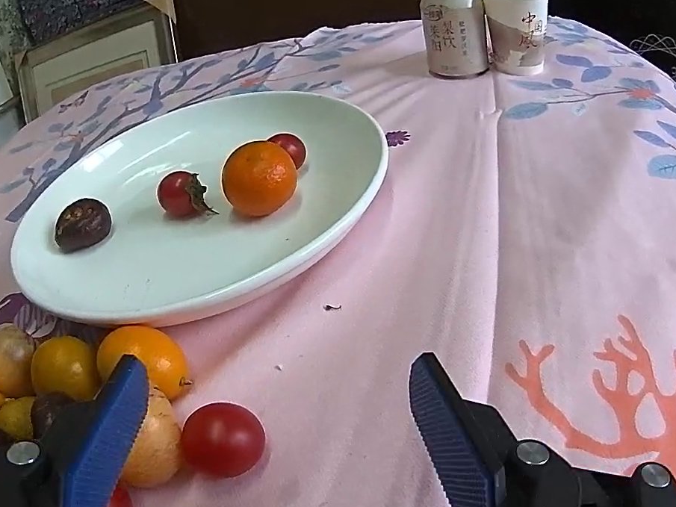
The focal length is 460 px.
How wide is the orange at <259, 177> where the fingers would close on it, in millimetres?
Looks like 44 mm.
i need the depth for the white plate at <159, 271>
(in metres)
The depth is 0.264 m.
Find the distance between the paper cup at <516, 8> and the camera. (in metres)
It's roughly 0.341 m from the lens.
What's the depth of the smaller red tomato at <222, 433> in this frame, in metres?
Approximately 0.152 m.
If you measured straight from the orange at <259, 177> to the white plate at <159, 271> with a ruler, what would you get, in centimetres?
Looks like 8.0 cm.
